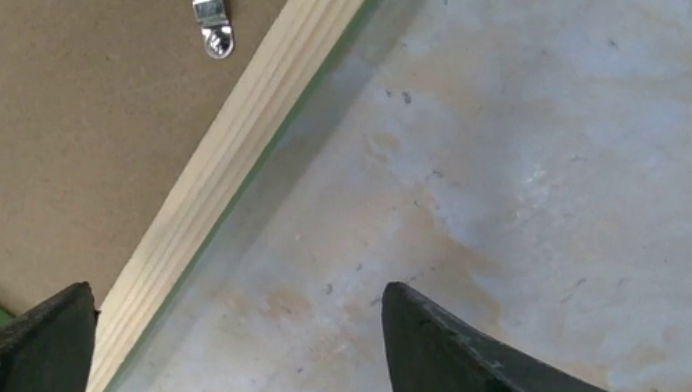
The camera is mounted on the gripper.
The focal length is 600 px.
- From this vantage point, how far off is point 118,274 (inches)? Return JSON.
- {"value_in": 7.1}
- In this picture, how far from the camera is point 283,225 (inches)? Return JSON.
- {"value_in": 7.0}
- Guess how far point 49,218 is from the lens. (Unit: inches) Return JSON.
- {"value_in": 7.0}
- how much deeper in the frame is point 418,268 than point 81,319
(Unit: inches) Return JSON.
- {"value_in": 2.0}
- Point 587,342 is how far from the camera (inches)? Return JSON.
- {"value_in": 7.0}
